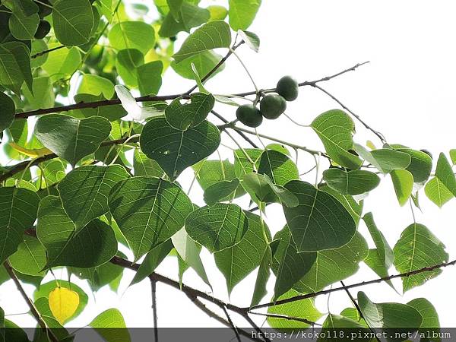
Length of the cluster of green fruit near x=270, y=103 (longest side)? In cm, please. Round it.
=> 4 centimetres.
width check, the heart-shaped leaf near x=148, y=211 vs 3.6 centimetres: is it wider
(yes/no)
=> Yes.
